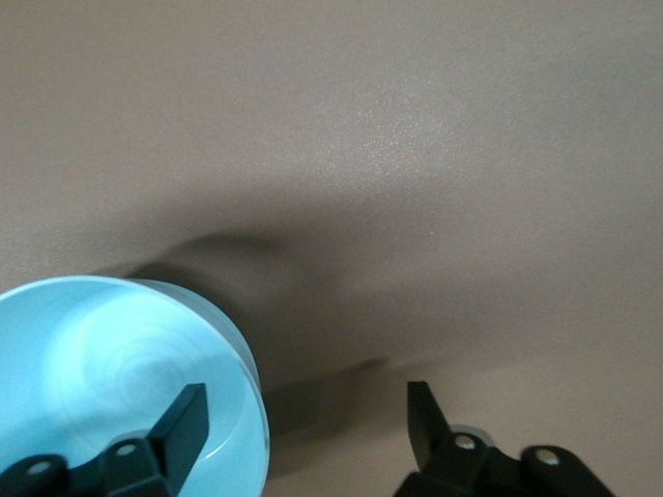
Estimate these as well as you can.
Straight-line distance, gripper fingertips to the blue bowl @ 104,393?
9.7cm
